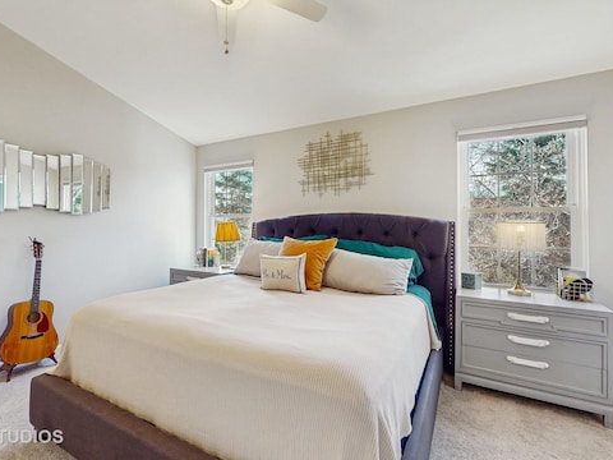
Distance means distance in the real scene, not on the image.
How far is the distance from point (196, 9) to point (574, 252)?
124 inches

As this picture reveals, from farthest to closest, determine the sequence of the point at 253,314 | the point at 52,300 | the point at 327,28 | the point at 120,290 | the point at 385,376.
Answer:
the point at 120,290, the point at 52,300, the point at 327,28, the point at 253,314, the point at 385,376

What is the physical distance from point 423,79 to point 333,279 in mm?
1677

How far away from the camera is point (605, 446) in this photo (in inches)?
71.4

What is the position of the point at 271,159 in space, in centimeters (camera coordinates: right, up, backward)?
(-41, 80, -371)

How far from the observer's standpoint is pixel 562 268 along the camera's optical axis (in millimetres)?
2474

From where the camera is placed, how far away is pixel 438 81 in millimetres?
2596

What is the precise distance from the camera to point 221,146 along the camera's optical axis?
4077 millimetres

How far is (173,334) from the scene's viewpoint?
133 centimetres

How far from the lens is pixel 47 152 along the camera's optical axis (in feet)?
8.98

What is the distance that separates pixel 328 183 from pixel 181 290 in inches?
73.5

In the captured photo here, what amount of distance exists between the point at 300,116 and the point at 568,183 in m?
2.28

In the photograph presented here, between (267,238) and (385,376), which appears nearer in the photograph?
(385,376)

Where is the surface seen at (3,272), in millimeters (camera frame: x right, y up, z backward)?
(-2386, -336, -2474)

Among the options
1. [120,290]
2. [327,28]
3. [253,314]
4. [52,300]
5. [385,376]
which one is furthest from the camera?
[120,290]

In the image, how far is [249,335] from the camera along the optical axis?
1.29 m

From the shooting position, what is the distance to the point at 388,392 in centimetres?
108

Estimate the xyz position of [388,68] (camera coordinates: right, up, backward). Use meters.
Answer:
(0.61, 1.21, -2.51)

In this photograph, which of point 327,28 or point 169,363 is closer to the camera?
point 169,363

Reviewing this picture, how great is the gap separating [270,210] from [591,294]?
2812 mm

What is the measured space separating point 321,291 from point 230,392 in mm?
1250

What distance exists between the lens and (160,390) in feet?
4.23

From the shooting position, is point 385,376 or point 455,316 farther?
point 455,316
